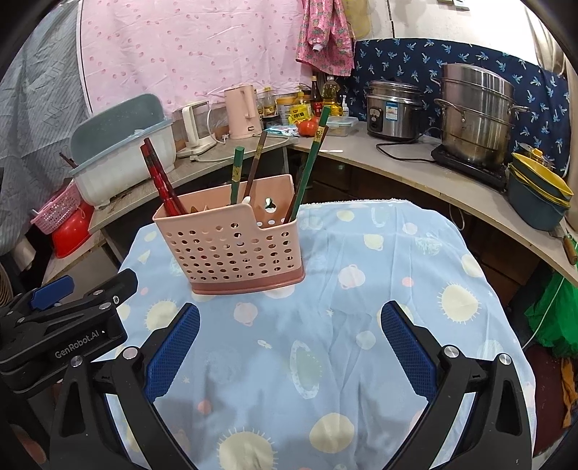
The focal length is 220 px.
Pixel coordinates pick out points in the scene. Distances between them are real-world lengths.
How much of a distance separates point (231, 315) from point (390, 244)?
0.273 m

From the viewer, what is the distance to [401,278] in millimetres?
304

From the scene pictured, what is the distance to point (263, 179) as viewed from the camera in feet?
0.942

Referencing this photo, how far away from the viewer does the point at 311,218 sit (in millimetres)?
431

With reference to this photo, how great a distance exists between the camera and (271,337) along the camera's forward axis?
26.5cm

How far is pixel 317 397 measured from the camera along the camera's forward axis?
0.200 metres

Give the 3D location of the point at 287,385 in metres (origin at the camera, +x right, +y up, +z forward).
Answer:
(-0.004, -0.159, 0.215)

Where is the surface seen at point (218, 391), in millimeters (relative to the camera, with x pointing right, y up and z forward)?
(-85, -174, 212)

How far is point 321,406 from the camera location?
191mm

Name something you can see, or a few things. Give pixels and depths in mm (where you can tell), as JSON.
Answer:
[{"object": "rice cooker", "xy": [394, 108], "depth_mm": 689}, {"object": "curved counter", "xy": [415, 170], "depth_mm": 562}, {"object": "blue patterned cloth", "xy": [325, 343], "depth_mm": 250}, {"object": "pink perforated utensil holder", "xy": [235, 246], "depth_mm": 276}, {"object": "steel steamer pot", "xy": [473, 112]}]

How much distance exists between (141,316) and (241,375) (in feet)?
0.670

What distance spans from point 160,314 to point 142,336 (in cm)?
4.9

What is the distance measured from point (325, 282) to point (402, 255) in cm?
13.5

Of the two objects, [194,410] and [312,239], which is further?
[312,239]

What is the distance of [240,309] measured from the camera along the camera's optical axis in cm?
30.3

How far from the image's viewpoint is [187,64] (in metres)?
0.661

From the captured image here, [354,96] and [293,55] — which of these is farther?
[354,96]

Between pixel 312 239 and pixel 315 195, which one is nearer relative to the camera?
pixel 312 239
